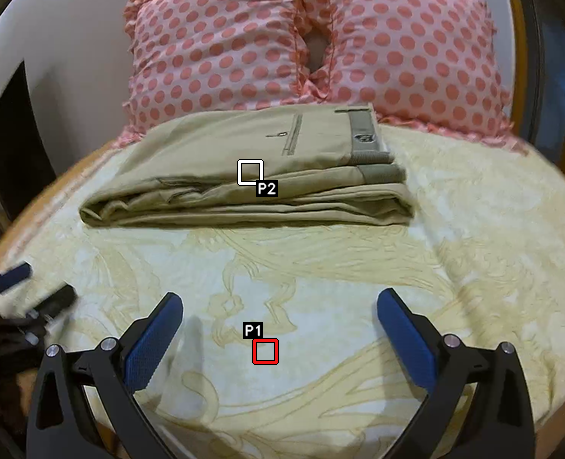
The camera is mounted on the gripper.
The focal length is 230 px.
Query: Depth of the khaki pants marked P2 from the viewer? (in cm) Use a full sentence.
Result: The distance between the camera and the khaki pants marked P2 comes out to 17.6cm.
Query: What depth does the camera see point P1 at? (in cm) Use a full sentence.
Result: Measured from the camera, point P1 is 10.3cm away.
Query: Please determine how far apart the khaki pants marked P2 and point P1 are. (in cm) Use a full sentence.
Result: The direct distance between the khaki pants marked P2 and point P1 works out to 12.8cm.
